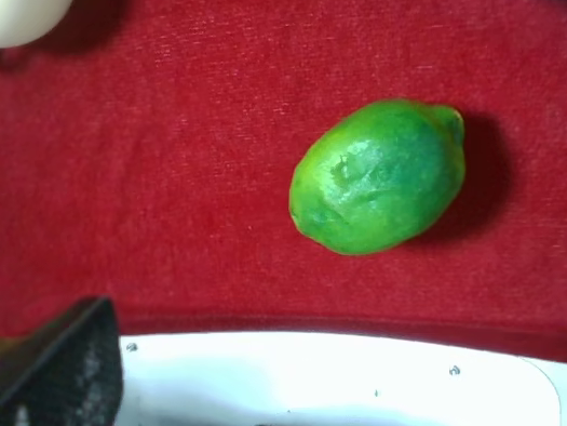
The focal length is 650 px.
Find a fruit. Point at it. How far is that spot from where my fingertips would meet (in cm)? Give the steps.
Where the fingertips would meet: pixel (368, 343), depth: about 12.0 cm
Fruit: pixel (378, 180), depth: about 26.5 cm
Ahead = object depth - fingertip depth = 26.5 - 12.0 = 14.5 cm
Right of the fingertips: about 1.0 cm
Down from the fingertips: about -2.9 cm
Distance = sqrt(ahead^2 + right^2 + down^2) = sqrt(14.5^2 + 1.0^2 + (-2.9)^2) = 14.8 cm
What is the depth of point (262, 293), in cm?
35.8
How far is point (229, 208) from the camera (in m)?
0.35
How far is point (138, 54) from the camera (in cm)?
35.1
